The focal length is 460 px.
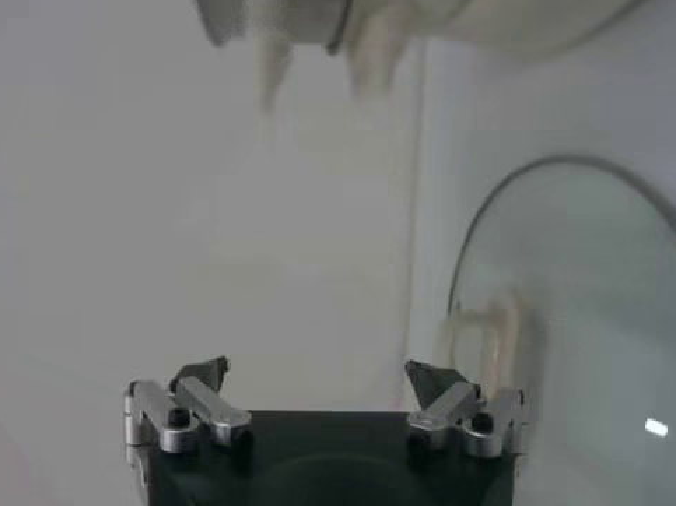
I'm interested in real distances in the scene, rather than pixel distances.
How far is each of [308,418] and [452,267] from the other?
1.035ft

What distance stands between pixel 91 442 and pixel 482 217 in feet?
1.775

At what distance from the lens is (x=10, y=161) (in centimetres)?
49.3

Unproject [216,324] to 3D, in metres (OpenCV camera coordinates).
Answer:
(-0.151, 0.089, 0.559)

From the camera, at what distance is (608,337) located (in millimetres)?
256

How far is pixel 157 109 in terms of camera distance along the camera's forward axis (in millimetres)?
509

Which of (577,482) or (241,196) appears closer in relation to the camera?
(577,482)

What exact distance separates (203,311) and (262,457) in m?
0.439

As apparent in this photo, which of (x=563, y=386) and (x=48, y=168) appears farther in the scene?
(x=48, y=168)

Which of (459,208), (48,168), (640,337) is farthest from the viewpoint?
(48,168)

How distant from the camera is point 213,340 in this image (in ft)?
1.840

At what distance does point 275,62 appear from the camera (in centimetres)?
22.8

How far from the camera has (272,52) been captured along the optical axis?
0.222 m

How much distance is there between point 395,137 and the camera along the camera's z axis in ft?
1.811

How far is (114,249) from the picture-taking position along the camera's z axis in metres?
0.531

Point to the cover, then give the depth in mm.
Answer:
(591, 345), 267 mm

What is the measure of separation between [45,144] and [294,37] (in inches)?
15.89

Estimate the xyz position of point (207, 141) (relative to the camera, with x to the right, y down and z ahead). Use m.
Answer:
(-0.153, -0.130, 0.527)
